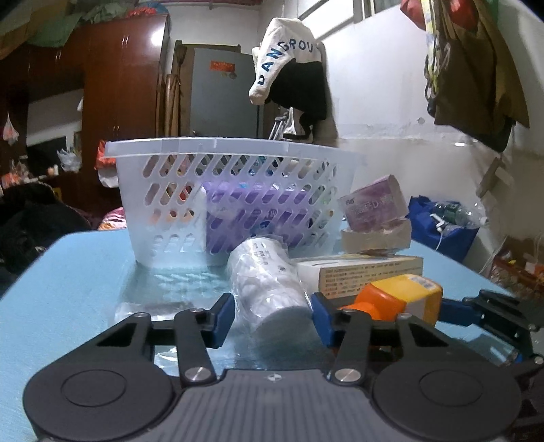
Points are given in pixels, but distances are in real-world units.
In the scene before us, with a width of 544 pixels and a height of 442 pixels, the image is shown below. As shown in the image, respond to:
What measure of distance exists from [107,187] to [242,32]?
2365 mm

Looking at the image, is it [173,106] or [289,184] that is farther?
[173,106]

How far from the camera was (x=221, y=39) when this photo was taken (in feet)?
7.326

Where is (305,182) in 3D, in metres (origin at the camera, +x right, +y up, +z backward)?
(0.034, 0.061, -0.249)

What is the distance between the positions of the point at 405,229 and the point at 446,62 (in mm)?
469

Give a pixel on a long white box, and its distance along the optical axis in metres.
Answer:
[360,272], 0.172 metres

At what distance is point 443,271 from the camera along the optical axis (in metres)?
0.284

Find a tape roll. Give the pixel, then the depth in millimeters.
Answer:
(374, 238), 229 millimeters

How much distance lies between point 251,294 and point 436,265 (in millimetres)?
293

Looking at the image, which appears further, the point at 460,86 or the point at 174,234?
the point at 460,86

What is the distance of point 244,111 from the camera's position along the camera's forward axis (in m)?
2.486

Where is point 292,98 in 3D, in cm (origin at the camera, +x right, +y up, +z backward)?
(10.8, 75.8, -118.3)

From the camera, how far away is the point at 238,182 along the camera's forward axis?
23.2 cm

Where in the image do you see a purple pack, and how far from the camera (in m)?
(252, 214), 0.252 m

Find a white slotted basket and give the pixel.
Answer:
(231, 190)

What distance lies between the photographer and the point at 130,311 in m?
0.170

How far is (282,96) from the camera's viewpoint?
45.98 inches

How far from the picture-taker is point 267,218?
0.849 feet

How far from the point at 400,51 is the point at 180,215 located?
108.6 cm

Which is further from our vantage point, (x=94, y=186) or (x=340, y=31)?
(x=94, y=186)

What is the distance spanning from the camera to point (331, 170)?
9.70 inches

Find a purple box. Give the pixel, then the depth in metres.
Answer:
[374,204], 0.229 metres
